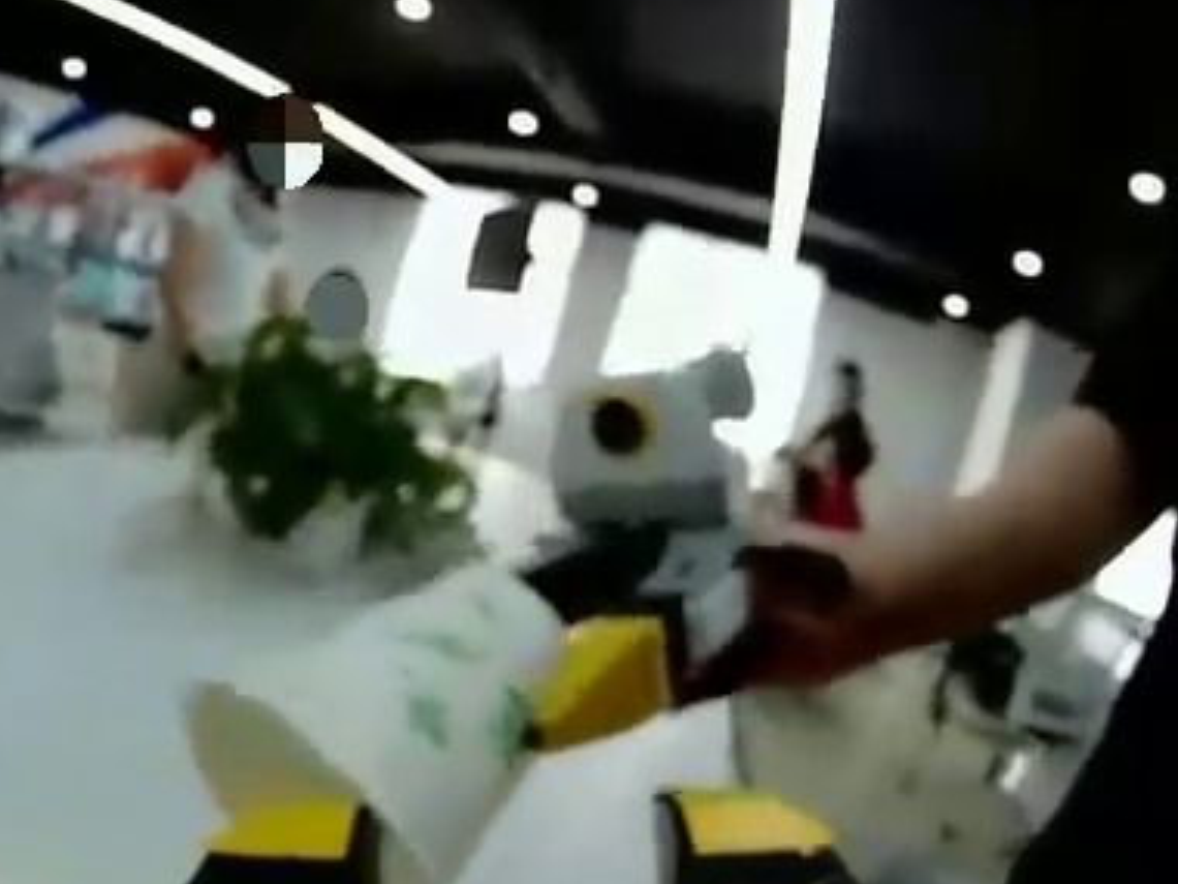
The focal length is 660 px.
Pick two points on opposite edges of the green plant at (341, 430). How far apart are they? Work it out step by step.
Physical size ≈ 22.4 cm
Edges: (297, 525), (374, 363)
Size in the image = √((374 − 297)² + (525 − 363)²) = 179 px
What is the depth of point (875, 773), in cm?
222.0
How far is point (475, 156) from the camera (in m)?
4.654
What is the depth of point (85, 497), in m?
0.839
